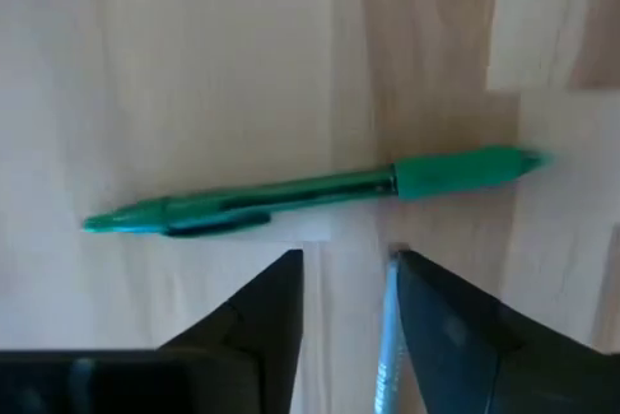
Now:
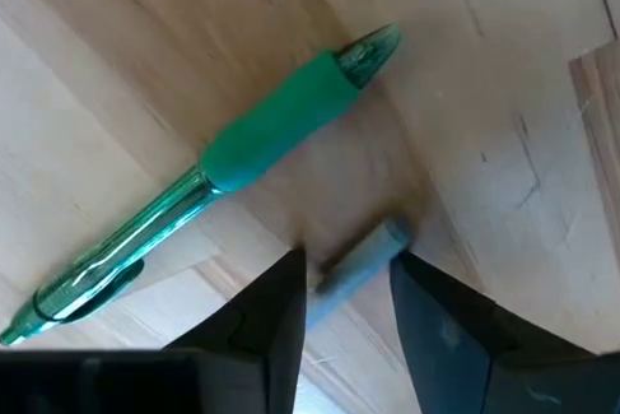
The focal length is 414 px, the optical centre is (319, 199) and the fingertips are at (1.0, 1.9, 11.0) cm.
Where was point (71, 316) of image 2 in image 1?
[182, 231]
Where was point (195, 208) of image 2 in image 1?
[341, 195]
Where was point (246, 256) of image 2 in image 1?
[345, 253]
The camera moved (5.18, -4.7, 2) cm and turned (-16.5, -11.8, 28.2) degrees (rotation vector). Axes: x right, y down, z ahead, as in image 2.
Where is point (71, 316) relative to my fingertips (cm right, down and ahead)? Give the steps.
Same point in image 1: (182, 231)
Lens distortion: small
Without the rotation = (182, 231) rotated by (16.5, 11.8, -28.2) degrees = (270, 155)
Parallax in x = 270 − 71 = 199 px
Pixels from centre = 270 − 319 = -49 px
Depth = (focal length × move right − pixels from centre × move ahead) ÷ parallax = (414 × 5.18 − (-49) × 2) ÷ 199 = (2144.52 − (-98)) ÷ 199 = 2242.52 ÷ 199 = 11.3 cm
Right of the camera = (x − centre x) × depth ÷ focal length = (71 − 319) × 11.3 ÷ 414 = -6.8 cm
Down from the camera = (y − centre y) × depth ÷ focal length = (316 − 199) × 11.3 ÷ 414 = 3.2 cm
From the fingertips = (right, down, depth) − fingertips = (-6.8, 3.2, 11.3) − (1.0, 1.9, 11.0) = (-7.8, 1.3, 0.3) cm
Between the fingers? no
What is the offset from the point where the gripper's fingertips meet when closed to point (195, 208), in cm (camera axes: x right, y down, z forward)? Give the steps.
Same point in image 1: (341, 195)
Lens distortion: small
Without the rotation = (341, 195) rotated by (16.5, 11.8, -28.2) degrees = (393, 42)
Parallax in x = 393 − 195 = 198 px
Pixels from centre = 393 − 319 = 74 px
Depth = (focal length × move right − pixels from centre × move ahead) ÷ parallax = (414 × 5.18 − 74 × 2) ÷ 198 = (2144.52 − 148) ÷ 198 = 1996.52 ÷ 198 = 10.1 cm
Right of the camera = (x − centre x) × depth ÷ focal length = (195 − 319) × 10.1 ÷ 414 = -3.0 cm
Down from the camera = (y − centre y) × depth ÷ focal length = (208 − 199) × 10.1 ÷ 414 = 0.2 cm
From the fingertips = (right, down, depth) − fingertips = (-3.0, 0.2, 10.1) − (1.0, 1.9, 11.0) = (-4.0, -1.7, -0.9) cm
Between the fingers? no
